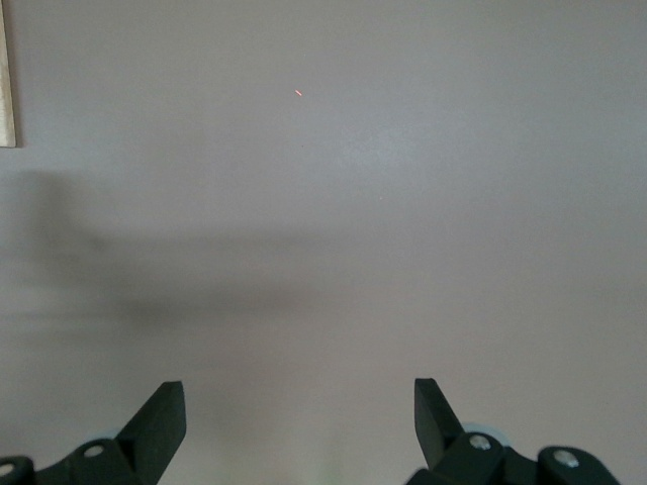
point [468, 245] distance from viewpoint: 60.4 cm
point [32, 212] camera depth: 58.6 cm
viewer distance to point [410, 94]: 56.8 cm
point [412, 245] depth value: 60.3 cm
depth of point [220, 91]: 56.4 cm
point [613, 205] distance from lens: 59.7 cm
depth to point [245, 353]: 62.6 cm
